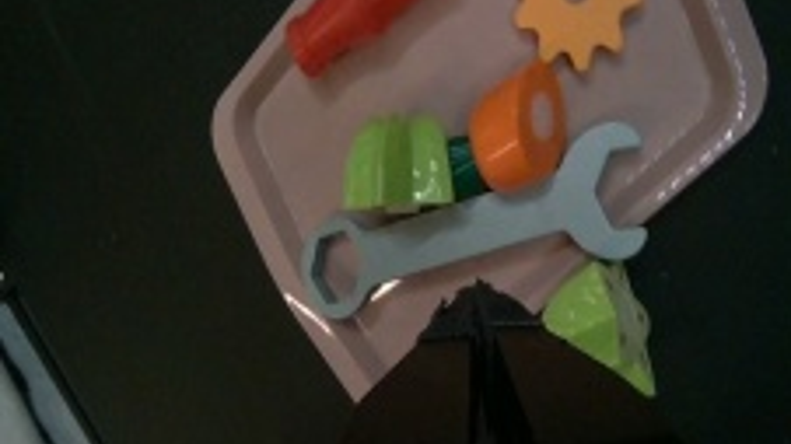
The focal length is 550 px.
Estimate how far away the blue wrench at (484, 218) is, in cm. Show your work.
Real size ≈ 13.7 cm
Edges: (302, 257), (593, 196)
Apparent size = √((593 - 302)² + (257 - 196)²) = 297 px
Depth = focal length × real size / apparent size = 550 × 13.7 / 297 = 25.4 cm
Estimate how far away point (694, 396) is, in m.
0.244
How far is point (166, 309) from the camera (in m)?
0.299
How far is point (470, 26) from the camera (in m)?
0.242
